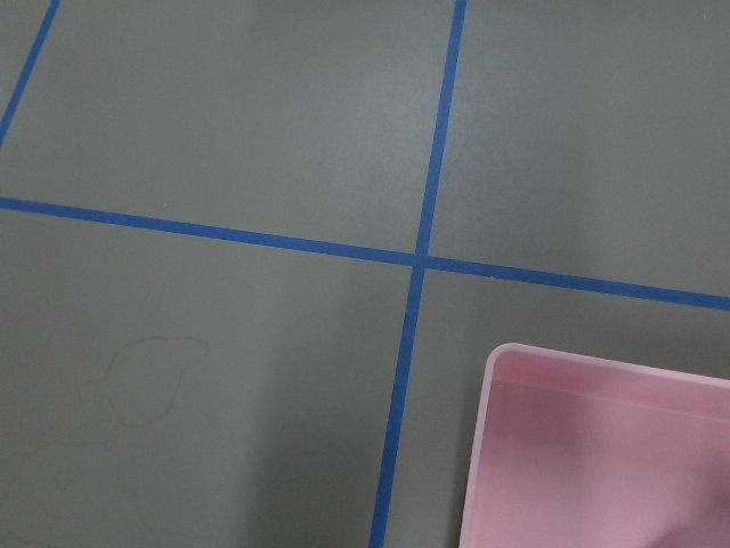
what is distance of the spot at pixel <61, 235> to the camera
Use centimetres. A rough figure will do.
~45 cm
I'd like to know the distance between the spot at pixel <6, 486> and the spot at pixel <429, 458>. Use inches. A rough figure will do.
~13 in
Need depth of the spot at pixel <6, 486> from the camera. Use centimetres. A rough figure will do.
~40 cm
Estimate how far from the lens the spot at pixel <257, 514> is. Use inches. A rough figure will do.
~15 in
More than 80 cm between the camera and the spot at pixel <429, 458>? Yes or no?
no
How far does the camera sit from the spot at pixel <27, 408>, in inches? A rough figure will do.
~16 in
